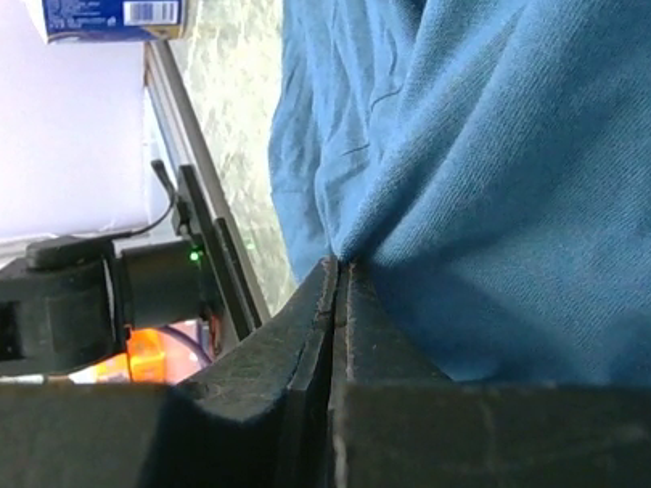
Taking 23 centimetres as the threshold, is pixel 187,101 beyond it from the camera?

yes

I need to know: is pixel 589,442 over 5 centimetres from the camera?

no

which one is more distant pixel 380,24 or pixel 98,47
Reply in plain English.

Pixel 98,47.

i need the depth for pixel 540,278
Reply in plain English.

It's 11.7 centimetres away.

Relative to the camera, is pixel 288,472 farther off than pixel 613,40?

no

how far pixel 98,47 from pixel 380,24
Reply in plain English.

Just about 57.1 centimetres.

